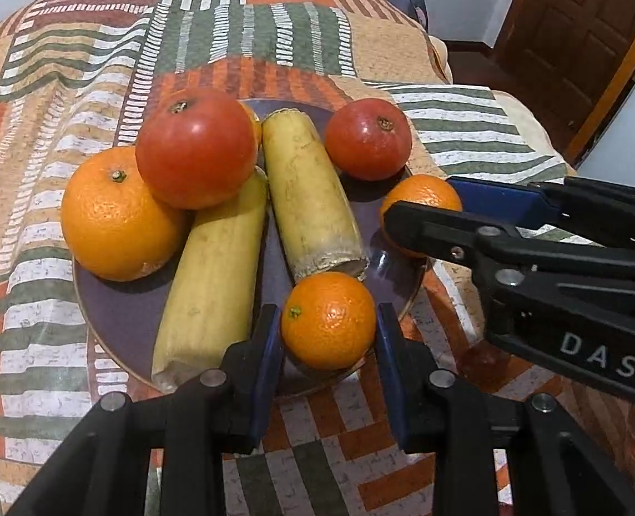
Find the depth of the spot at x=242, y=485.
A. 26.7 cm
B. 41.2 cm
C. 11.2 cm
D. 17.3 cm
Answer: C.
distance from camera to the spot at x=225, y=401?
A. 7.5 cm
B. 3.8 cm
Answer: A.
How much distance lies between the spot at x=181, y=419 and the spot at x=212, y=206, point to point?
A. 4.9 cm
B. 2.6 cm
C. 17.0 cm
D. 9.1 cm
Answer: D.
Find the depth of the spot at x=181, y=419.
A. 13.9 cm
B. 6.5 cm
Answer: B.
How far are the spot at x=331, y=33 and the spot at x=237, y=482 from each other?
A. 173.4 cm
B. 104.4 cm
C. 62.8 cm
D. 37.8 cm
Answer: D.
